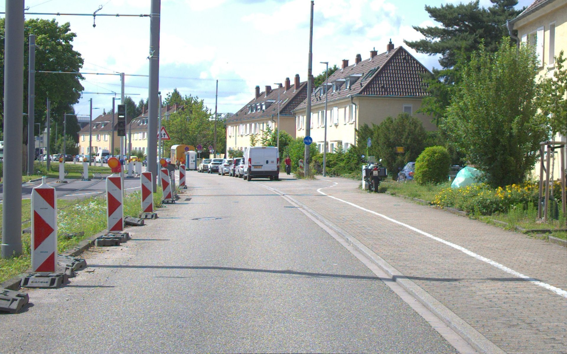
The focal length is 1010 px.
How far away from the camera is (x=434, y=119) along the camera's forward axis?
77.4 meters

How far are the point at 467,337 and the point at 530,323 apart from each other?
3.01 feet

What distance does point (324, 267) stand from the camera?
45.8 ft

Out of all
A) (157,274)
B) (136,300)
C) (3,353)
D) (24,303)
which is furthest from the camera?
(157,274)

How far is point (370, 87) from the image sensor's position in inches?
3019

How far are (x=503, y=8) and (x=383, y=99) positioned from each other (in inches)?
438

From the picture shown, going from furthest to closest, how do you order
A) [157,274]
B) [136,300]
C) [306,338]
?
[157,274] → [136,300] → [306,338]

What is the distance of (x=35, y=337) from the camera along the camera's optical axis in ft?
28.4

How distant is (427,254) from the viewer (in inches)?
616

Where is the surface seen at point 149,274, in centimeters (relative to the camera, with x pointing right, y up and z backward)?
(-165, -125, -1259)

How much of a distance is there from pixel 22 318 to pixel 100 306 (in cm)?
88

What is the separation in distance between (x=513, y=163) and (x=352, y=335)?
19.1 m

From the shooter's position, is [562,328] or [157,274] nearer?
[562,328]

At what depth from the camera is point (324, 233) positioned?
1968 centimetres

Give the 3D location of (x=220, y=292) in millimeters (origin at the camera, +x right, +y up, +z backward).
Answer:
(-674, -1302, -11110)

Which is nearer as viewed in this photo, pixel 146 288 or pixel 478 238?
pixel 146 288

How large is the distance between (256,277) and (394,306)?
264 centimetres

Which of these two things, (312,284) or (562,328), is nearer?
(562,328)

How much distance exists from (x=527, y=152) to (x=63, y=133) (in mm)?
17116

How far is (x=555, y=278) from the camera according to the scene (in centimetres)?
1274

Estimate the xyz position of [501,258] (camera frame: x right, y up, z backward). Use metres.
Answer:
(3.28, -1.27, -15.12)

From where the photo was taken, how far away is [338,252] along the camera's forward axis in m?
16.2

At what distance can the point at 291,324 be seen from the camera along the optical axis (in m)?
9.15
